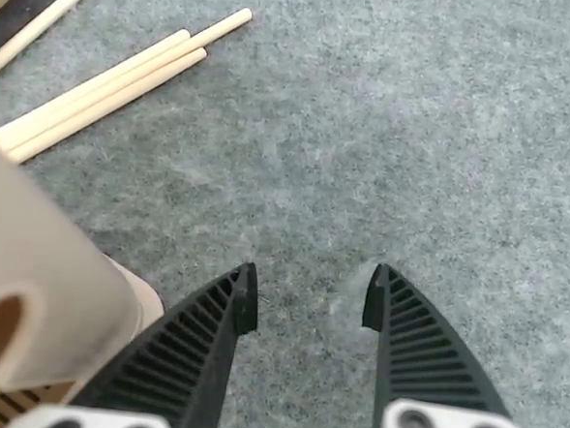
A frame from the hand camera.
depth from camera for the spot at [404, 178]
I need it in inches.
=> Depth: 7.7 inches.
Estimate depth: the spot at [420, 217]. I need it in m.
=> About 0.192 meters.
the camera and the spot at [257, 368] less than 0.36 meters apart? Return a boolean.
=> true
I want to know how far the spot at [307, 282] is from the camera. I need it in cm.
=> The depth is 17.5 centimeters.
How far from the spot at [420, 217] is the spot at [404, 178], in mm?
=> They're about 19 millimeters apart.
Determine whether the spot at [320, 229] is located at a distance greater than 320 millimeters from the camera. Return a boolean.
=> false
